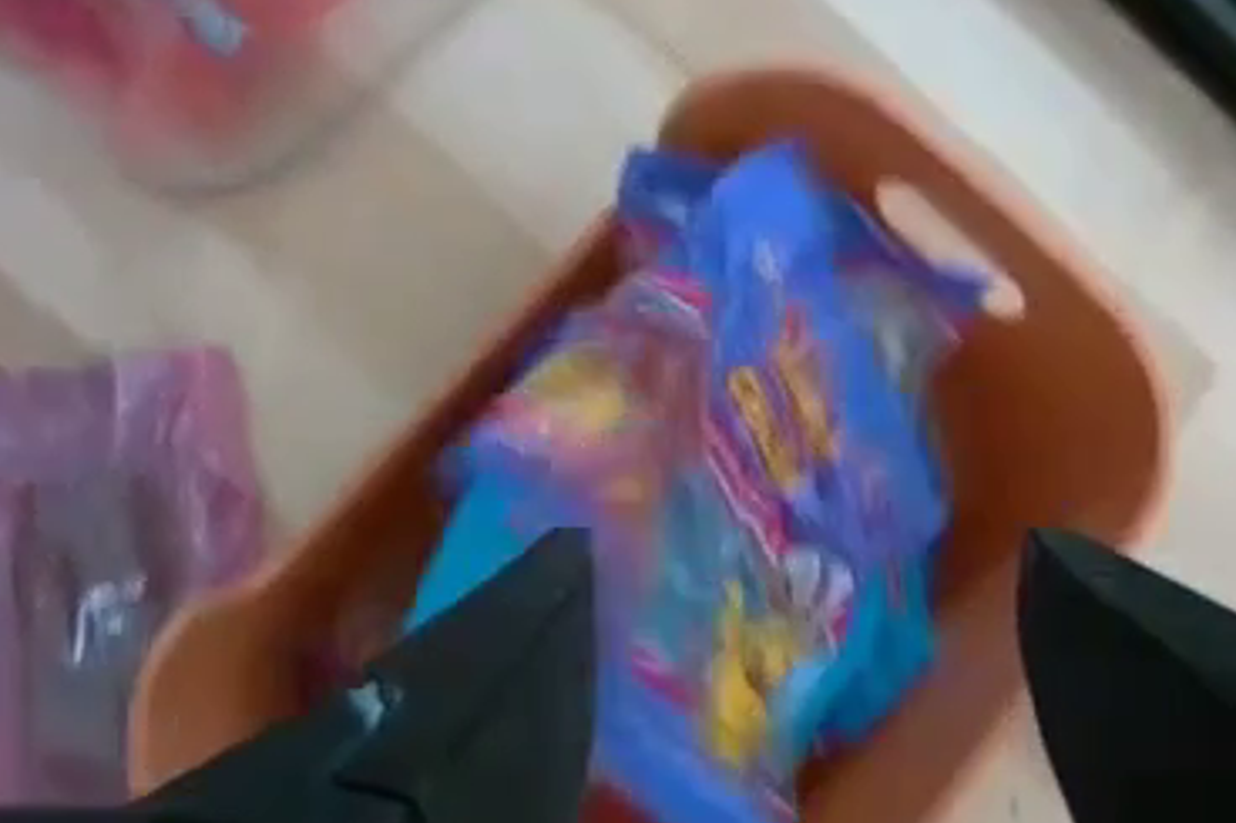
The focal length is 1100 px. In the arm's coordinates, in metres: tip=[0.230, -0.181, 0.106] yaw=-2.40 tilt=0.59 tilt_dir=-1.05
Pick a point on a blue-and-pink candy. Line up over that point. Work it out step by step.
Blue-and-pink candy: pixel (740, 505)
Going straight down, the gripper lands at: (751, 605)
Gap right in the image ≈ -0.001 m
Gap up in the image ≈ 0.015 m
Image right, in the arm's axes = (cos(yaw), sin(yaw)) = (cos(-2.40), sin(-2.40)) = (-0.737, -0.675)
Image up, in the arm's axes = (-sin(yaw), cos(yaw)) = (0.675, -0.737)
Move = gap right * image right + gap up * image up = -0.001 * (-0.737, -0.675) + 0.015 * (0.675, -0.737) = (0.011, -0.010) m
Goal = tip + move = (0.230, -0.181) + (0.011, -0.010) = (0.241, -0.191) m
Length of the move = sqrt(0.011^2 + (-0.010)^2) = 0.015 m
Lined up already (within 0.02 m)? 0.015 < 0.02, so yes
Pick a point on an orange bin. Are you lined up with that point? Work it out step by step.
Orange bin: pixel (1076, 307)
Going straight down, the gripper lands at: (751, 605)
Gap right in the image ≈ 0.058 m
Gap up in the image ≈ 0.051 m
Image right, in the arm's axes = (cos(yaw), sin(yaw)) = (cos(-2.40), sin(-2.40)) = (-0.737, -0.675)
Image up, in the arm's axes = (-sin(yaw), cos(yaw)) = (0.675, -0.737)
Move = gap right * image right + gap up * image up = 0.058 * (-0.737, -0.675) + 0.051 * (0.675, -0.737) = (-0.008, -0.077) m
Goal = tip + move = (0.230, -0.181) + (-0.008, -0.077) = (0.222, -0.258) m
Length of the move = sqrt((-0.008)^2 + (-0.077)^2) = 0.077 m
Lined up (within 0.02 m)? 0.077 >= 0.02, so no
